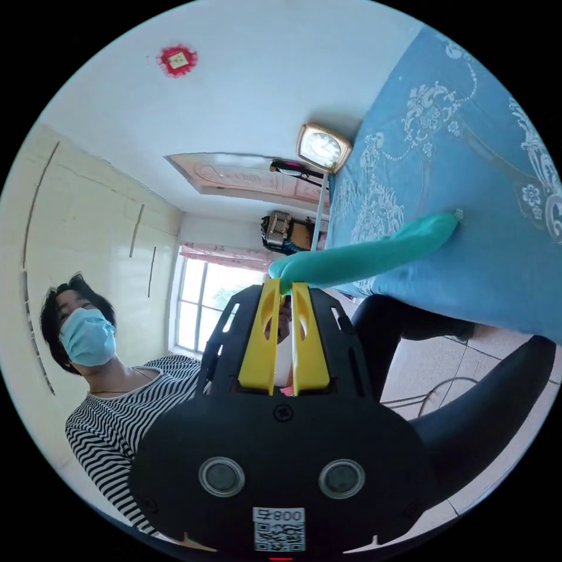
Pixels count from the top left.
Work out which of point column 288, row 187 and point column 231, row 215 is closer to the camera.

Going with point column 288, row 187.

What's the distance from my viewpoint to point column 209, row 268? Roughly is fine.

Depth: 16 feet.

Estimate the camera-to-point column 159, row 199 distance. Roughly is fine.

Roughly 11 feet.

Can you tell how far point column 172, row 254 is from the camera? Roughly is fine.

14 feet from the camera.

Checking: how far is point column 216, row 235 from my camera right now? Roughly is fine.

Close to 14 feet.

